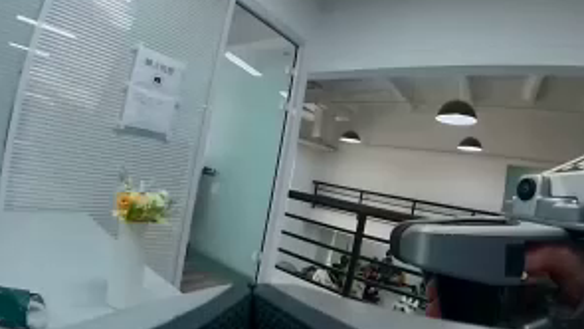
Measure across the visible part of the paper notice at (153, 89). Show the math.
True size ≈ 48.6 cm
Opposite edges: (144, 132), (162, 55)
Apparent size = √((162 - 144)² + (132 - 55)²) = 79 px
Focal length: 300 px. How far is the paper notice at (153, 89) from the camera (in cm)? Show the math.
Distance from the camera = focal length · true size / apparent size = 300 · 48.6 / 79 = 184.6 cm
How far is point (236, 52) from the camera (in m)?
2.63
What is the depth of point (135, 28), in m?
1.61
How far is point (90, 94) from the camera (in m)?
1.46
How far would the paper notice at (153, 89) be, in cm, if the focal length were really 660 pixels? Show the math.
Distance from the camera = focal length · true size / apparent size = 660 · 48.6 / 79 = 406.0 cm
